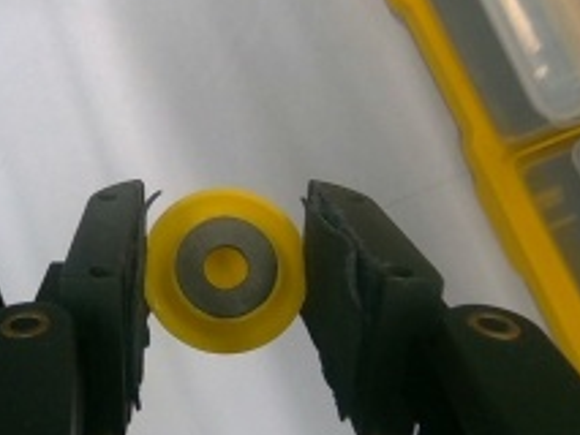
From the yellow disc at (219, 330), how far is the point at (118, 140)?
~27.3 centimeters
